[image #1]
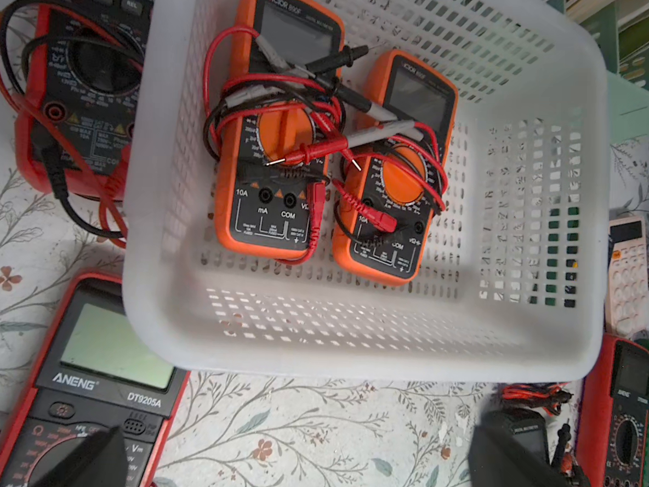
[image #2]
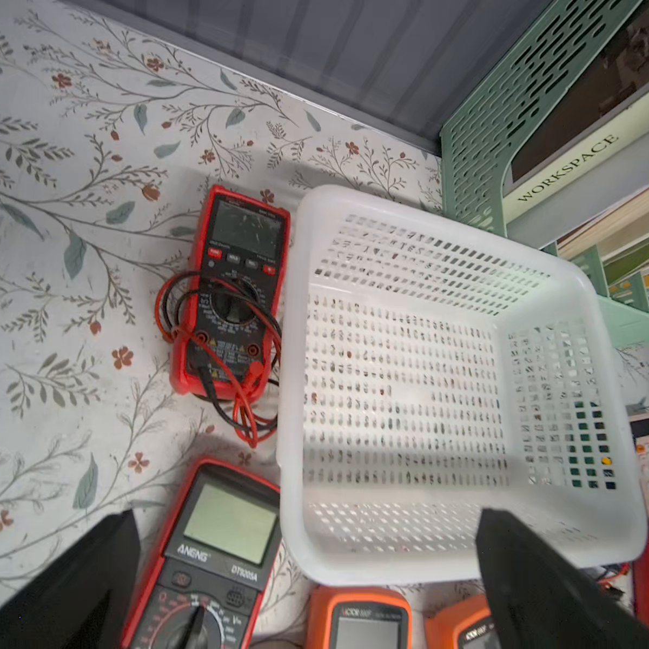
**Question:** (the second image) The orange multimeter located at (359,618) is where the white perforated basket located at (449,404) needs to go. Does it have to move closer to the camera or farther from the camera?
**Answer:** closer

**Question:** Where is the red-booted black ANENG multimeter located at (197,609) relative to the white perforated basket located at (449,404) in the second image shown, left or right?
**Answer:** left

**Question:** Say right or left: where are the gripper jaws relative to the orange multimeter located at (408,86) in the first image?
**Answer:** left

